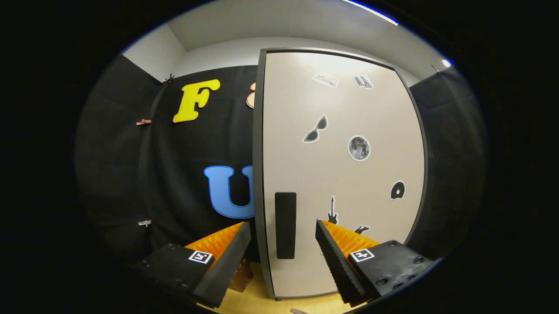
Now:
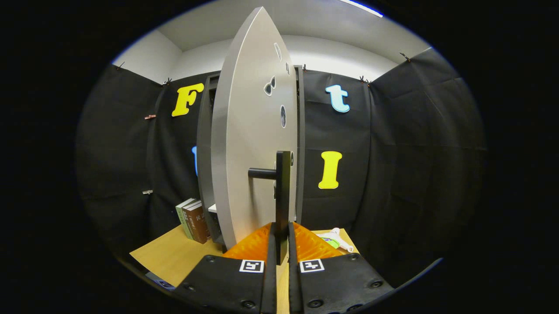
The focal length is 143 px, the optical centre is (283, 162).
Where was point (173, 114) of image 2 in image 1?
[174, 119]
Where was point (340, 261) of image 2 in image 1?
on the gripper
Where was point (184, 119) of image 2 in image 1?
[188, 127]
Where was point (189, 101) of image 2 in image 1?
[199, 102]
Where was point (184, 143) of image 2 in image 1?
[188, 160]
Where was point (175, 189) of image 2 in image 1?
[179, 220]
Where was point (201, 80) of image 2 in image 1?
[215, 76]
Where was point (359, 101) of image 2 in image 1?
hidden
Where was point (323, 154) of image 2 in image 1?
hidden
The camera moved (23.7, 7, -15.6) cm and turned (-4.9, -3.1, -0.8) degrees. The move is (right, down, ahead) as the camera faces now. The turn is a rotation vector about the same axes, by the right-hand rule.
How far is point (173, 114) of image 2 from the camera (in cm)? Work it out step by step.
Same point in image 1: (174, 119)
Lens distortion: too large to triangulate
Depth ~ 76.7 cm
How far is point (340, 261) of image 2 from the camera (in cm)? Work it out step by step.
Same point in image 1: it moves with the camera, so can't triangulate
Depth ~ 6.0 cm
